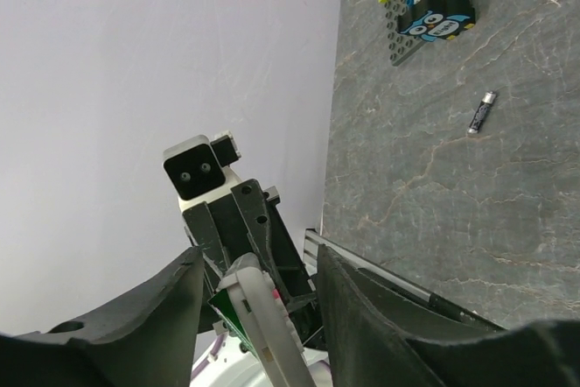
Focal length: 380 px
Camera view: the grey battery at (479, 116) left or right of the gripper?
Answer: Right.
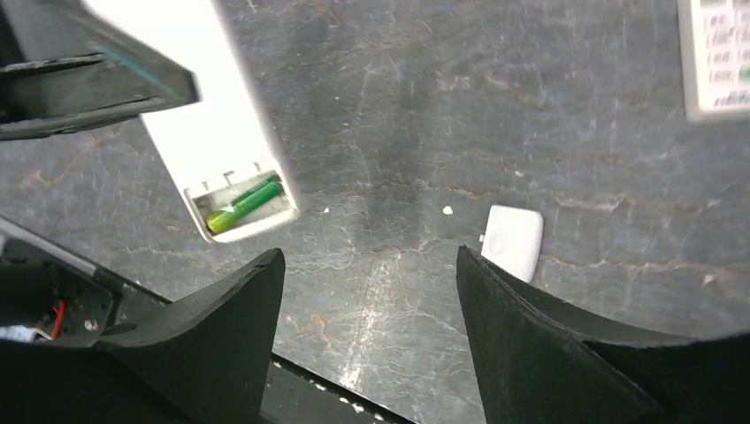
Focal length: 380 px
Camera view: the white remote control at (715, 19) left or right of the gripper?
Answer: Right.
